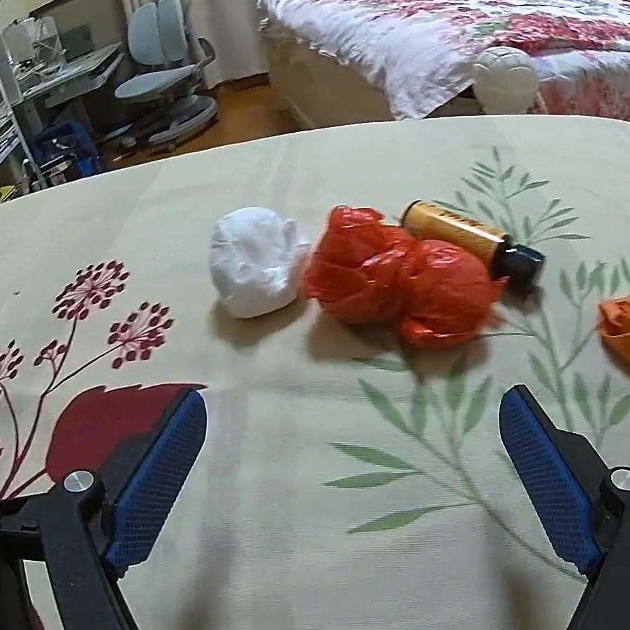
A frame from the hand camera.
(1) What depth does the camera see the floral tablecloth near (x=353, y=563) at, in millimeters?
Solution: Around 112 millimeters.
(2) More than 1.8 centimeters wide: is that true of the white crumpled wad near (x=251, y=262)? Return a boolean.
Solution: True
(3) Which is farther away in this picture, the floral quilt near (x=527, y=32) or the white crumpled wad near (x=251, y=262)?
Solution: The floral quilt.
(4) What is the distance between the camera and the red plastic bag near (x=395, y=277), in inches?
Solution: Around 6.4 inches.
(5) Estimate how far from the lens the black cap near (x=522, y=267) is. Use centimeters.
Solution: Around 17.7 centimeters.
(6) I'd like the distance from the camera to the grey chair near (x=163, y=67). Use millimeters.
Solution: Around 2050 millimeters.
